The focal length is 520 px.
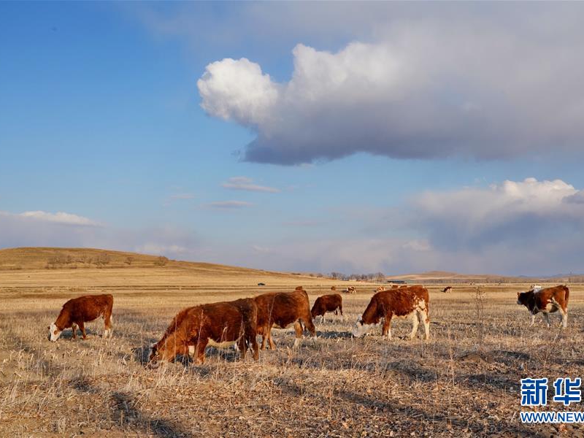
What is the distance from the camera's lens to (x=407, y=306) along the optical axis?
19211mm

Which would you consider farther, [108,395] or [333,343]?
[333,343]

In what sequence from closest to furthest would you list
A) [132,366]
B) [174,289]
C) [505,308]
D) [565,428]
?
[565,428]
[132,366]
[505,308]
[174,289]

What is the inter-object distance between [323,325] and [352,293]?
3915cm

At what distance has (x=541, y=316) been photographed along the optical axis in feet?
90.0

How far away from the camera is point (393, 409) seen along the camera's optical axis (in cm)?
858

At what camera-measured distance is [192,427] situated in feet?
27.3

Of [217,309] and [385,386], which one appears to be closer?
[385,386]

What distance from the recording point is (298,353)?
15343 millimetres

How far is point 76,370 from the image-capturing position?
13.8 metres

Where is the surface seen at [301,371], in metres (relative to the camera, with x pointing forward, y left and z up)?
(11.68, -0.23, -3.47)

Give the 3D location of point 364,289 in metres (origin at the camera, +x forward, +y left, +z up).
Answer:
(76.78, -10.86, -10.56)

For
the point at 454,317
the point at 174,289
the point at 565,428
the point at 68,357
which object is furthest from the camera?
the point at 174,289

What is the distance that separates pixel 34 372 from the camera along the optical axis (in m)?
13.7

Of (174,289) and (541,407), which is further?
(174,289)

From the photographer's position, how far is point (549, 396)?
911cm

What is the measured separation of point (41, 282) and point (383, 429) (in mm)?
79023

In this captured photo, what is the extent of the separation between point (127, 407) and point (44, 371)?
597 centimetres

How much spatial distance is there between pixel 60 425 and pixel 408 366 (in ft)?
24.0

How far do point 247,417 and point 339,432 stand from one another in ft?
5.64

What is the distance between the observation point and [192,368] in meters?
13.1

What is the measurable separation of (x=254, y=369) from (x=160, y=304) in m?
29.4

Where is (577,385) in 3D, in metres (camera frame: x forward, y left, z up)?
(9.71, -5.45, -3.18)
